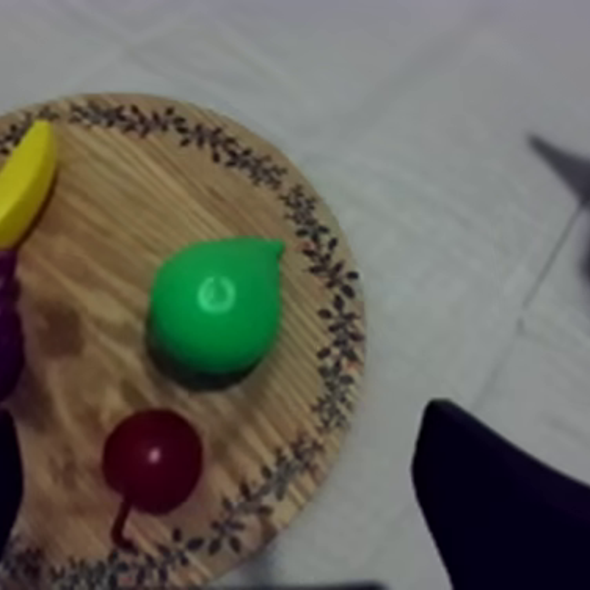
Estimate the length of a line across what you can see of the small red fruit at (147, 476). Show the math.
True span ≈ 4.7 cm
Opposite edges: (108, 482), (201, 470)
Span in the image = √((201 − 108)² + (482 − 470)²) = 94 px
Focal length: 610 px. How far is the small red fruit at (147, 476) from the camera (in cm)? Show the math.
Distance = focal length × true span ÷ span in the image = 610 × 4.7 ÷ 94 = 30.5 cm
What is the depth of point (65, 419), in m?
0.334
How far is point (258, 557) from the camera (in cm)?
30.6
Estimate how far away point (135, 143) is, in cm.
40.5
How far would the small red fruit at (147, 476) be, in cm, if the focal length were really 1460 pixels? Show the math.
Distance = focal length × true span ÷ span in the image = 1460 × 4.7 ÷ 94 = 73.0 cm
